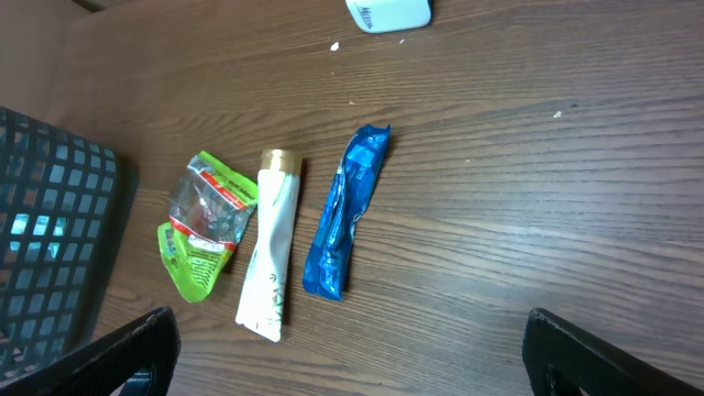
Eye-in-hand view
Question: How long is a straight line from the fingertips to the green packet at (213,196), in millimeters? A rough figure will do. Number only.
Answer: 405

Question: How long is a straight line from the fingertips to the white tube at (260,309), in millimeters? A rough figure will do. Number only.
Answer: 333

